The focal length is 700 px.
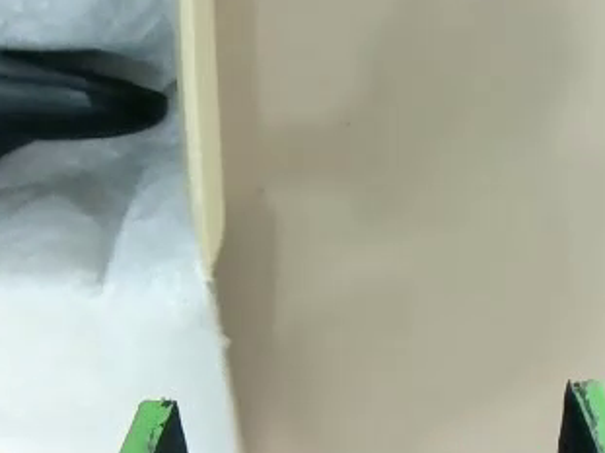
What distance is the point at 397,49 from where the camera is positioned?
374 mm

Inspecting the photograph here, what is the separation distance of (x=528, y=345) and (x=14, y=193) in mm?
317

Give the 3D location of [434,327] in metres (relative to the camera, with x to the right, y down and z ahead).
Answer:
(0.081, 0.062, 0.424)

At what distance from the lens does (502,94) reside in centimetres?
38.4

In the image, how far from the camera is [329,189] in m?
0.395

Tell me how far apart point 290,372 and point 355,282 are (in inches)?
2.75

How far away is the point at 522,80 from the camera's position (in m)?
0.382

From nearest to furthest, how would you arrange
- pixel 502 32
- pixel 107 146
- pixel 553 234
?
pixel 107 146 < pixel 502 32 < pixel 553 234

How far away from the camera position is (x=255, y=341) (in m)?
0.420

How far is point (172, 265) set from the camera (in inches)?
10.88

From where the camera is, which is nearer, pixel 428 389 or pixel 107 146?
pixel 107 146

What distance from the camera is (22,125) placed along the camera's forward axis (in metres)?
0.306

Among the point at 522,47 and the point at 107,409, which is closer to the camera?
the point at 107,409

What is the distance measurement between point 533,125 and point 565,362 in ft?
0.528

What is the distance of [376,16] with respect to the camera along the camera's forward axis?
1.208ft

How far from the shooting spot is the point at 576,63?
1.247 feet

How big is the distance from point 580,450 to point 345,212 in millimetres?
290

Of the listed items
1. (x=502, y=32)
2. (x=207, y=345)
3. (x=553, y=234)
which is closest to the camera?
(x=207, y=345)

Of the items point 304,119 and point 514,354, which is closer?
point 304,119

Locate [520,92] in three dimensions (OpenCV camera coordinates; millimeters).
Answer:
(124, -76, 384)

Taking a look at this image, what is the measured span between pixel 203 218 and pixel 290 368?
7.04 inches

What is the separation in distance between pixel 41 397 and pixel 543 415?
0.319 m

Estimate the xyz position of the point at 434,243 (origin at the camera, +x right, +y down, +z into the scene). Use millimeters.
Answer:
(77, 11, 408)
